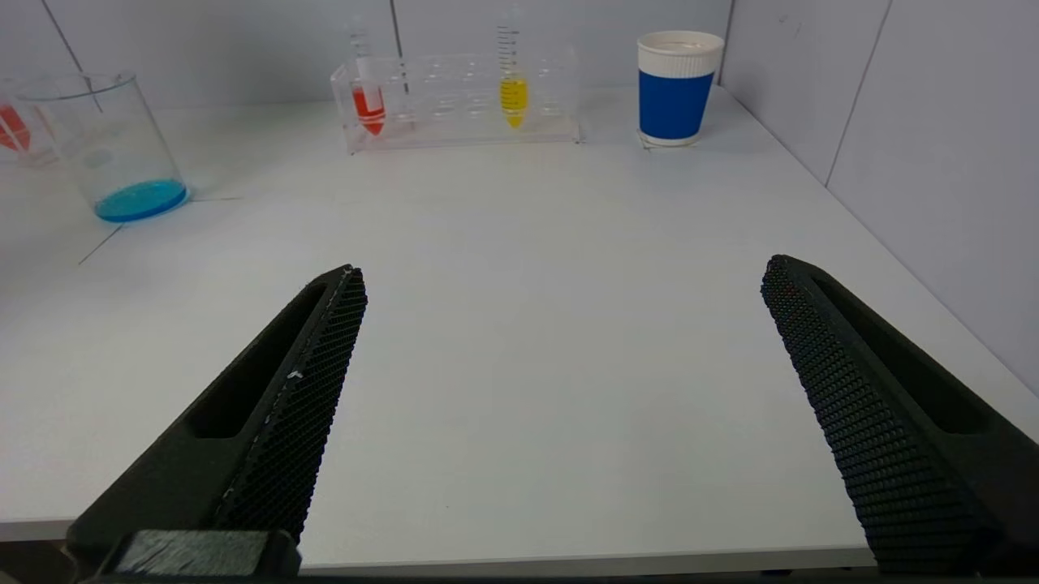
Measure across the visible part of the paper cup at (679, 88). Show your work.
Actual span ≈ 6.4 cm
Endpoints: (639, 88), (709, 88)
Span in the image = 709 - 639 = 70 px
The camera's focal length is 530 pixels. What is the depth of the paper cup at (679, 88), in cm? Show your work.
Distance from the camera = focal length · actual span / span in the image = 530 · 6.4 / 70 = 48.5 cm
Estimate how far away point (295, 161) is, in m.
0.528
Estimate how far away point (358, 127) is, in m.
0.533
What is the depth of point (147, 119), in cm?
42.9
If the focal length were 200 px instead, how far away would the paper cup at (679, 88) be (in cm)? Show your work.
Distance from the camera = focal length · actual span / span in the image = 200 · 6.4 / 70 = 18.3 cm
